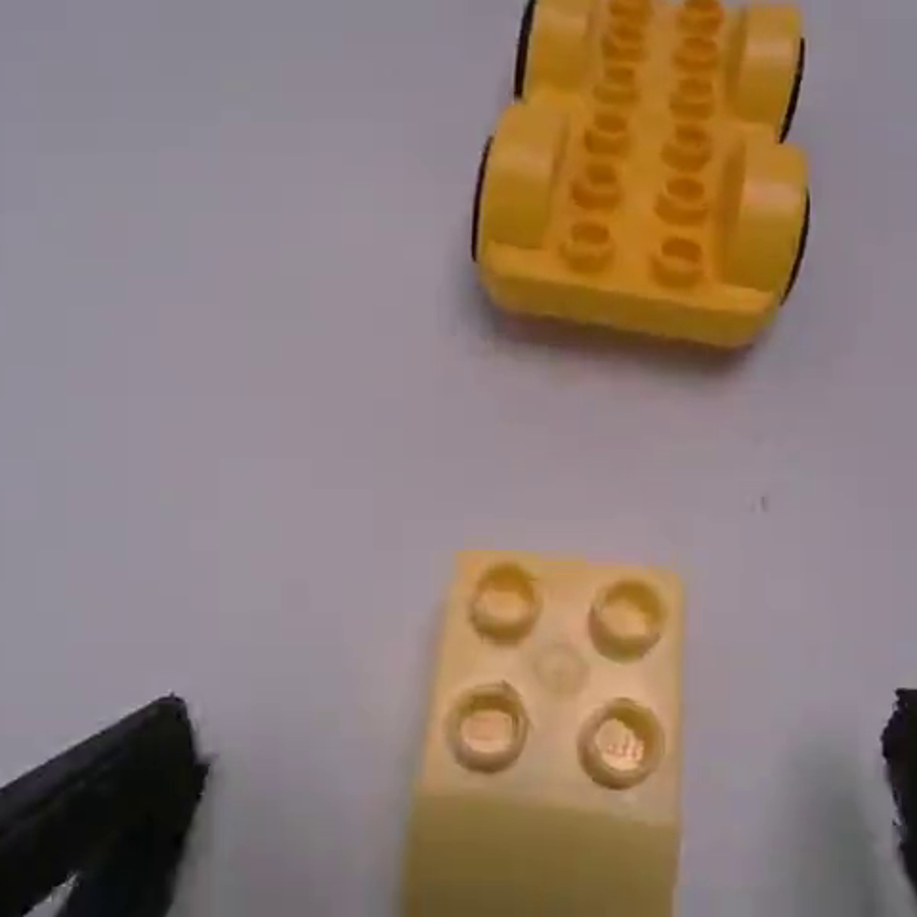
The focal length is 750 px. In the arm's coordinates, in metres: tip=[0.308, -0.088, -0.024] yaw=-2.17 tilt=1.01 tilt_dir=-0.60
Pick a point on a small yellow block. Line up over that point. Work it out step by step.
Small yellow block: pixel (554, 757)
Where the gripper would land: (545, 736)
Error right in the picture ≈ 0.001 m
Error up in the picture ≈ -0.004 m
Picture right, in the arm's axes = (cos(yaw), sin(yaw)) = (cos(-2.17), sin(-2.17)) = (-0.564, -0.826)
Picture up, in the arm's axes = (-sin(yaw), cos(yaw)) = (0.826, -0.564)
Move = error right × picture right + error up × picture up = 0.001 × (-0.564, -0.826) + (-0.004) × (0.826, -0.564) = (-0.004, 0.001) m
Target = tip + move = (0.308, -0.088) + (-0.004, 0.001) = (0.304, -0.087) m
Length of the move = √((-0.004)² + 0.001²) = 0.004 m
Lined up before the move (within 0.02 m)? 0.004 < 0.02, so yes
